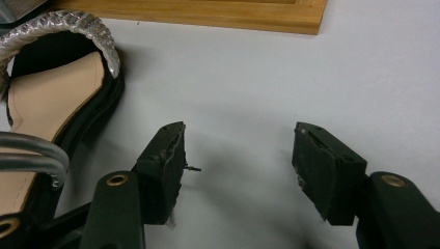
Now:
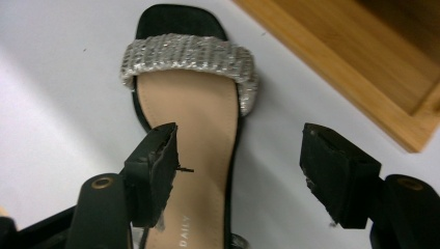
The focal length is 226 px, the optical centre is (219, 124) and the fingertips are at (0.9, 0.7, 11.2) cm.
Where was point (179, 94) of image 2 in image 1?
[48, 87]
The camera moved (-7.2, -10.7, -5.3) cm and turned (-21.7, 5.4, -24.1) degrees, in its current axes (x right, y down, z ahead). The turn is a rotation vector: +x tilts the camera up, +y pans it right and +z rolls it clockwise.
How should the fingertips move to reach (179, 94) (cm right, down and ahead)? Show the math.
Same point in image 1: (48, 87)
Lens distortion: small
Corrected for the turn = (48, 87) rotated by (21.7, -5.4, 24.1) degrees = (27, -120)
Parallax in y = -120 - 94 = -214 px
Pixels from centre = -120 - 124 = -244 px
Depth = (focal length * move down - pixels from centre * move ahead) / parallax = (226 * (-10.7) - (-244) * (-5.3)) / (-214) = (-2418.2 - 1293.2) / (-214) = -3711.4 / (-214) = 17.3 cm
Right of the camera = (x - centre x) * depth / focal length = (179 - 219) * 17.3 / 226 = -3.1 cm
Down from the camera = (y - centre y) * depth / focal length = (94 - 124) * 17.3 / 226 = -2.3 cm
From the fingertips = (right, down, depth) - fingertips = (-3.1, -2.3, 17.3) - (0.9, 0.7, 11.2) = (-4.0, -3.0, 6.1) cm
Between the fingers? no
